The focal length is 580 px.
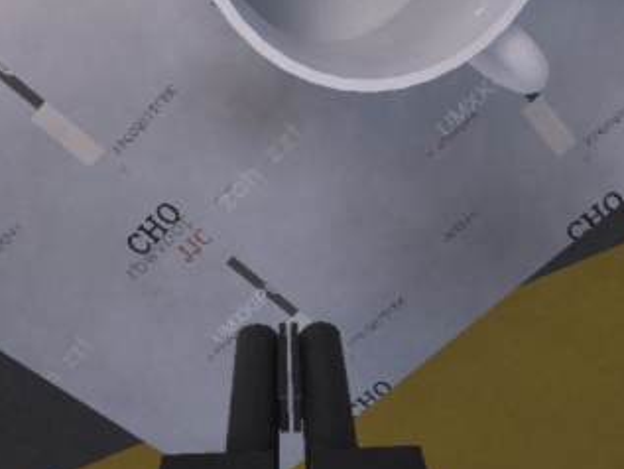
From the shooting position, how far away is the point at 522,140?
270 millimetres

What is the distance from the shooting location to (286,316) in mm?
296

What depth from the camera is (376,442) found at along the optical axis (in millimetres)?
1359

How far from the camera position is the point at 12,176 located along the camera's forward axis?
254 millimetres

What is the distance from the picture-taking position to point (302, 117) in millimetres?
255

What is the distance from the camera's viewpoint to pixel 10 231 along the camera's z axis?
264 mm

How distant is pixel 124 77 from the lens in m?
0.242
